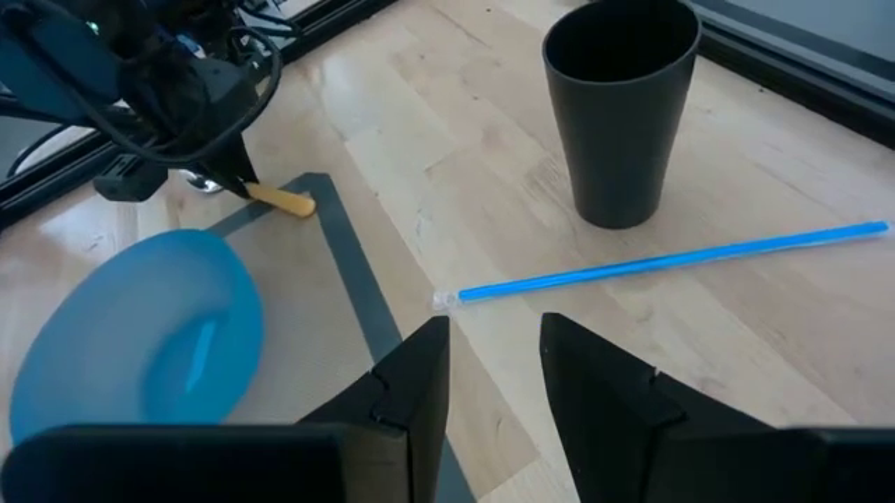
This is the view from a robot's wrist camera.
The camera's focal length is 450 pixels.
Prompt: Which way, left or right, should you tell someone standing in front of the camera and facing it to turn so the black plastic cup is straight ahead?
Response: left

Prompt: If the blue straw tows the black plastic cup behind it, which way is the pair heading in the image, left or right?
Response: right

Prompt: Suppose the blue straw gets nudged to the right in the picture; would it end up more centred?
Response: no

